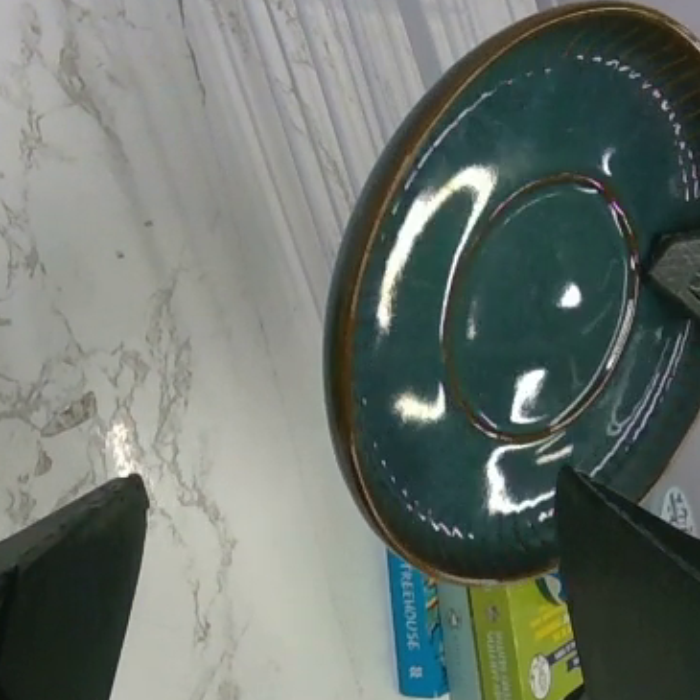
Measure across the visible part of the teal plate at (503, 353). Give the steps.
True size ≈ 13.1 cm
Opposite edges: (484, 579), (579, 4)
Size in pixels = √((579 − 484)² + (579 − 4)²) = 583 px
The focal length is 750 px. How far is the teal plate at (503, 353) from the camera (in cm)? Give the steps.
Depth = focal length × true size ÷ size in pixels = 750 × 13.1 ÷ 583 = 16.9 cm
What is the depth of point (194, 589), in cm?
31.1
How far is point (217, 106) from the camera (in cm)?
36.6
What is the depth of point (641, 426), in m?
0.22
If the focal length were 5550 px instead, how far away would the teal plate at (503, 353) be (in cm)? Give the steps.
Depth = focal length × true size ÷ size in pixels = 5550 × 13.1 ÷ 583 = 124.7 cm
